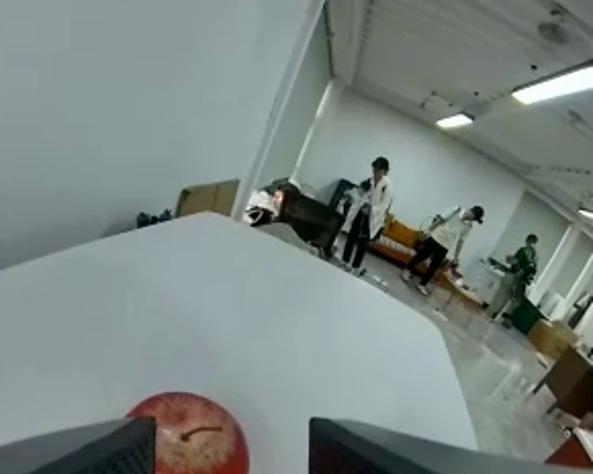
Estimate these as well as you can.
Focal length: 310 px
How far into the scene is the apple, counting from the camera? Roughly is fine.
about 115 mm
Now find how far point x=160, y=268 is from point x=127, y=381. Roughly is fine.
about 210 mm
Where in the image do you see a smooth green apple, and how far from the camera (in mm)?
I don't see the smooth green apple anywhere in the frame.
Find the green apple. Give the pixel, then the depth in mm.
This image doesn't seem to have a green apple in it.
